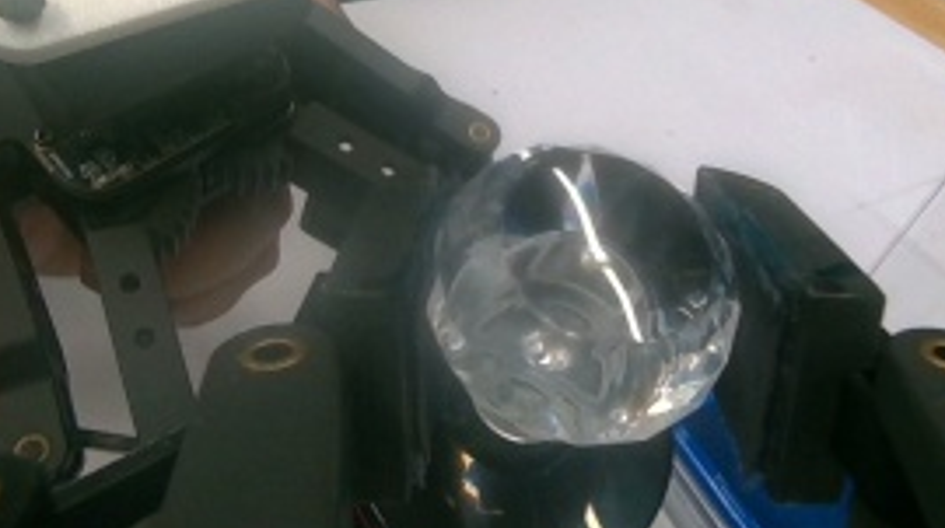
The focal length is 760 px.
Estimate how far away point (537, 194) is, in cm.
9.0
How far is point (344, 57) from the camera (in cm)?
16.0
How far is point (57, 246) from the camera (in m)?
0.157
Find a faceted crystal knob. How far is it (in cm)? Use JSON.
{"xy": [582, 309], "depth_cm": 8.1}
